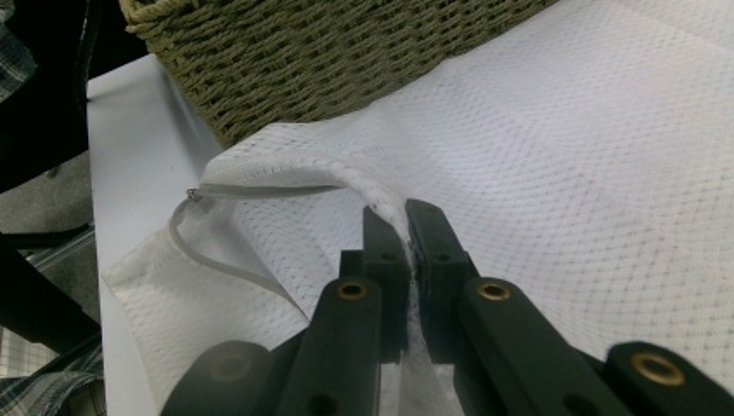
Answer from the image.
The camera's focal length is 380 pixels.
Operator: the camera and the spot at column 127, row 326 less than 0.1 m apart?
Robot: No
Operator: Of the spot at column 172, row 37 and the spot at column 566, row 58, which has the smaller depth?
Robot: The spot at column 172, row 37
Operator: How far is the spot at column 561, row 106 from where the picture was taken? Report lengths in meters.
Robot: 0.249 m
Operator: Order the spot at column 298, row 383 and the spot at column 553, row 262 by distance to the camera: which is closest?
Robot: The spot at column 298, row 383
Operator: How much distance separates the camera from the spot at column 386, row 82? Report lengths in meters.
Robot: 0.286 m
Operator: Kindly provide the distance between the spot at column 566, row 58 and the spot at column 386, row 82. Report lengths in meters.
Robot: 0.134 m
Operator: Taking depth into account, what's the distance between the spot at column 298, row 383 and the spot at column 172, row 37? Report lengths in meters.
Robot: 0.212 m
